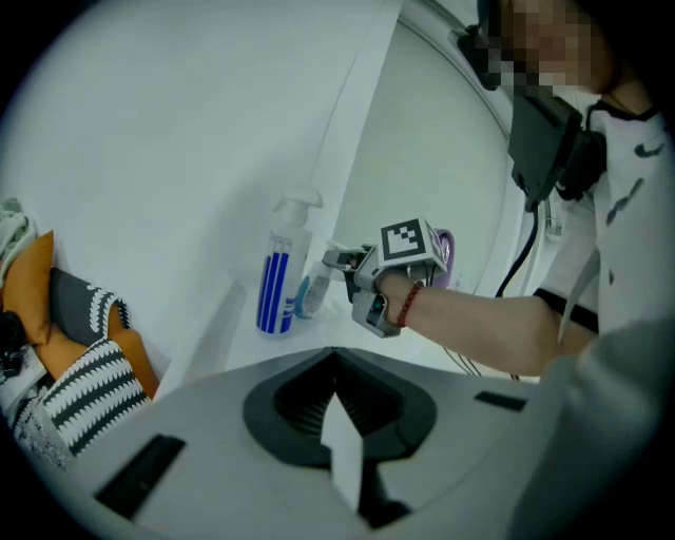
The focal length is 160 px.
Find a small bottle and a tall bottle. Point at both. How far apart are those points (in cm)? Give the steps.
Small bottle: pixel (312, 294), depth ≈ 30.9 cm
Tall bottle: pixel (277, 283), depth ≈ 21.6 cm
Difference in the image plane ≈ 4.7 cm
Depth difference = 30.9 - 21.6 = 9.3 cm
Distance = √(difference in the image plane² + depth difference²) = √(4.7² + 9.3²) = 10.4 cm
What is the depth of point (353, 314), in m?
0.231
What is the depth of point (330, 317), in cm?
37.1
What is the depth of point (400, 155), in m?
0.584
